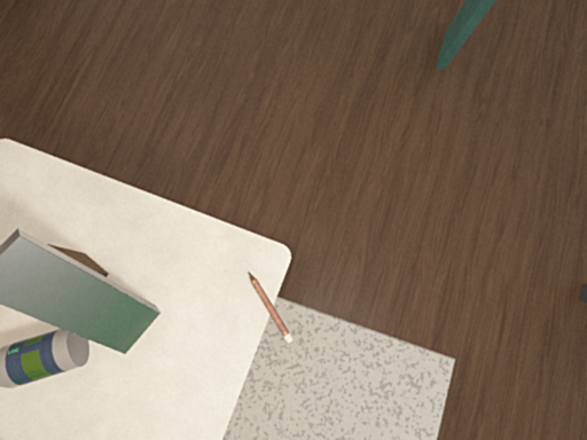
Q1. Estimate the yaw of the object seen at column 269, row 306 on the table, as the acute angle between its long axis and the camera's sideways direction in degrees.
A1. 58

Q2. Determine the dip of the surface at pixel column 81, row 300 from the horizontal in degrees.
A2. 49

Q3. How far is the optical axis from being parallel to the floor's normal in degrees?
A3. 12

